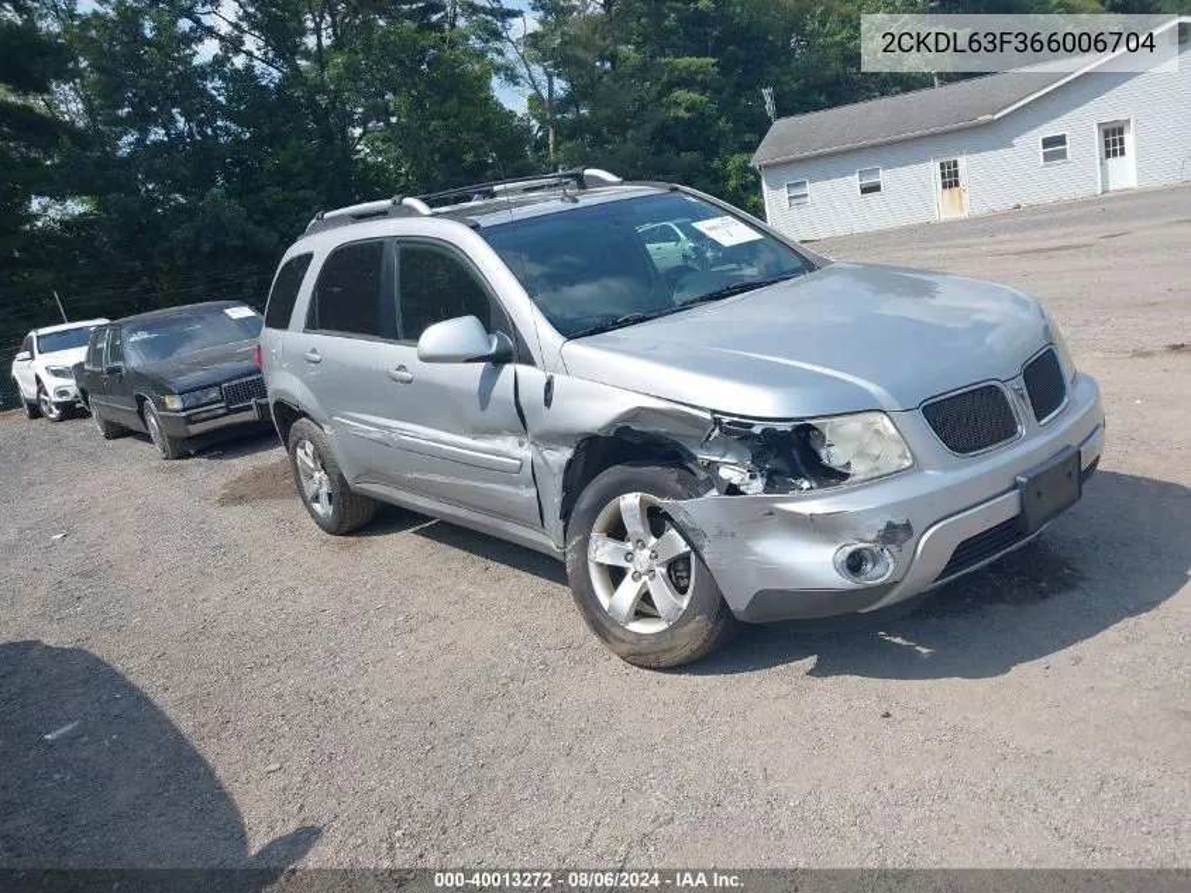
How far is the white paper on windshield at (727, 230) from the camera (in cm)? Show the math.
Edge pixels: (692, 224), (762, 238)
Physical size: about 37.2 cm
Size in pixels = sqrt((762 - 692)^2 + (238 - 224)^2) = 71 px
Focal length: about 1110 px
Distance = focal length * physical size / size in pixels = 1110 * 37.2 / 71 = 581.6 cm
